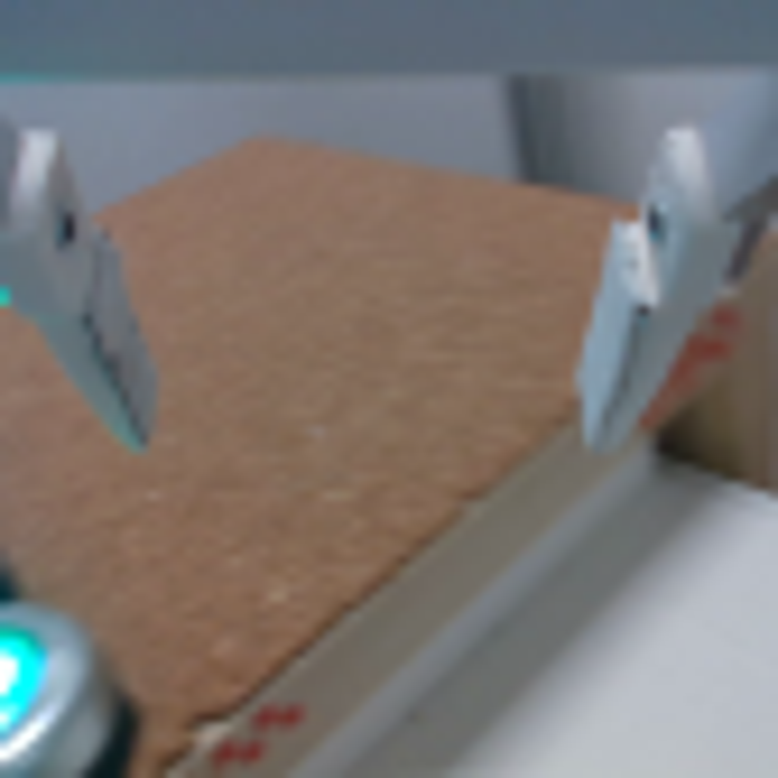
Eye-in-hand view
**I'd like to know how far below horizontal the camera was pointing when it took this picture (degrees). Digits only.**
37

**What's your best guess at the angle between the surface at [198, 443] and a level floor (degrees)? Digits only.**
6

